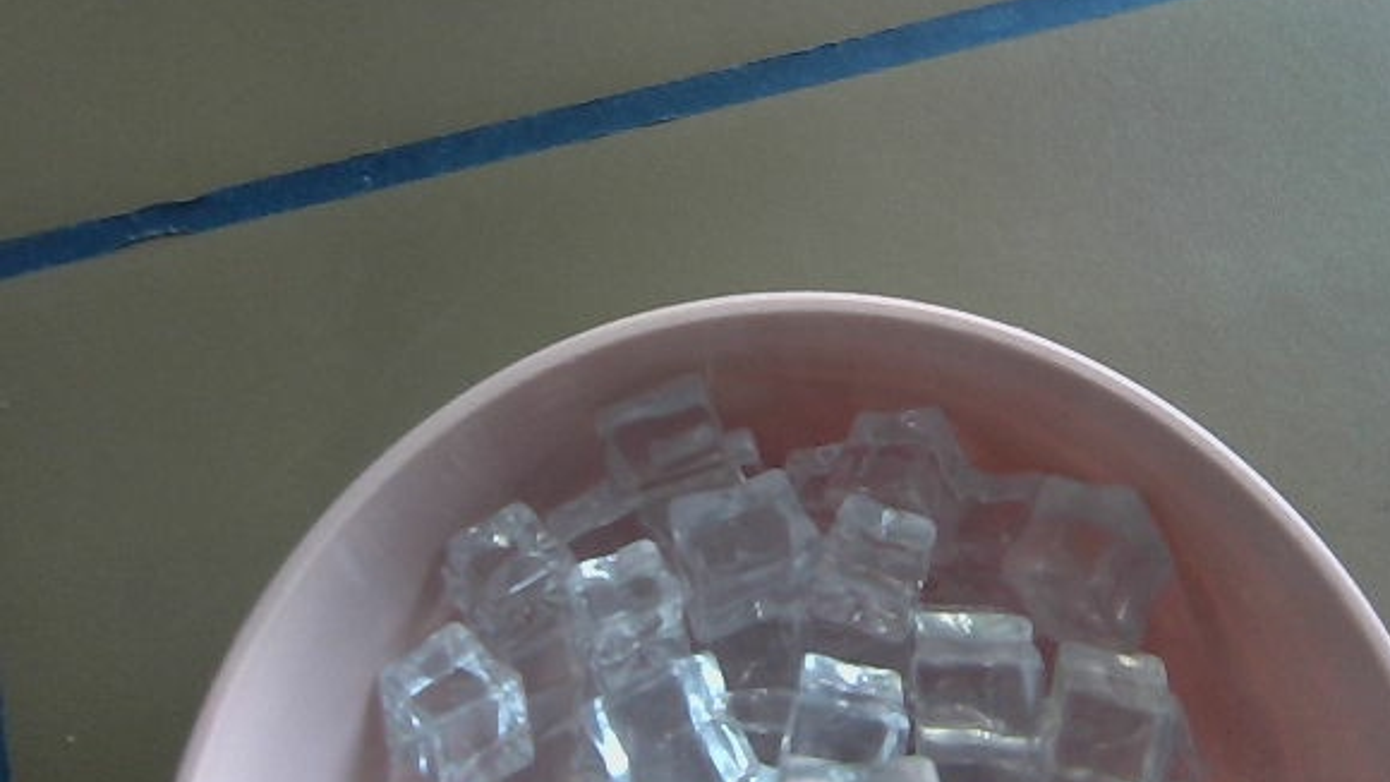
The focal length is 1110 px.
1. Pulling the ice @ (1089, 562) to centre it in the picture: is the trailing edge its left or right side?
right
2. Suppose the picture is rotated 270 degrees clockwise. Is the pink bowl @ (1307, 711) then in the top or bottom half?
top
